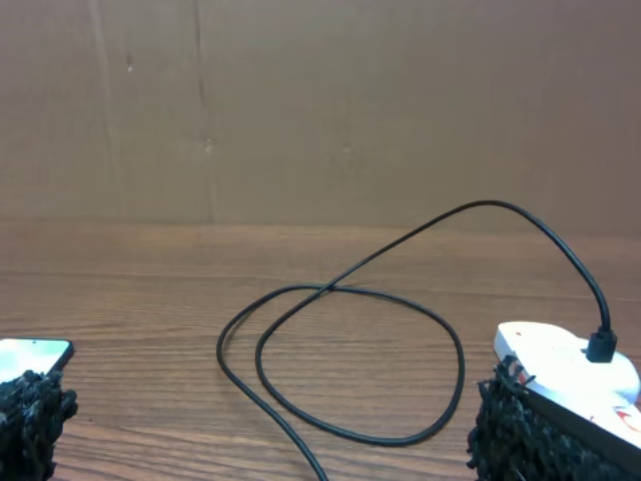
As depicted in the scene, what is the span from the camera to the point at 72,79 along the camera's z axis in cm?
56.4

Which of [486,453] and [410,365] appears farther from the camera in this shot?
[410,365]

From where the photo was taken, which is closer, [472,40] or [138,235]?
[472,40]

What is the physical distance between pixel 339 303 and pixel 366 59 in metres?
0.307

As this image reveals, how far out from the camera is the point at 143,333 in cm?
40.2

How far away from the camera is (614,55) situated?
0.538 metres

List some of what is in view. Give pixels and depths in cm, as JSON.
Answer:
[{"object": "white socket", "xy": [580, 374], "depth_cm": 29.5}]

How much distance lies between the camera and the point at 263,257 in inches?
21.68

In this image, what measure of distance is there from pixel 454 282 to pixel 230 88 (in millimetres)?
373

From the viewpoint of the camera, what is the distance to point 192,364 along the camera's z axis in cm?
36.7

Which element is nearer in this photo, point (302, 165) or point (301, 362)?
point (301, 362)

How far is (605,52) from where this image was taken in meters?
0.537

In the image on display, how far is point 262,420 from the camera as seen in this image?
0.319 meters

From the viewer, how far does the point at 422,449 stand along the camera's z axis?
11.93 inches

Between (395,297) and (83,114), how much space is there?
1.622ft

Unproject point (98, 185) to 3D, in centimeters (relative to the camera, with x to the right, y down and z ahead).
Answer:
(-33.8, -8.4, 62.6)

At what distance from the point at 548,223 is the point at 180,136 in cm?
52.6

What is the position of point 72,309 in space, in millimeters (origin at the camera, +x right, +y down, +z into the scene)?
(-263, 73, 434)
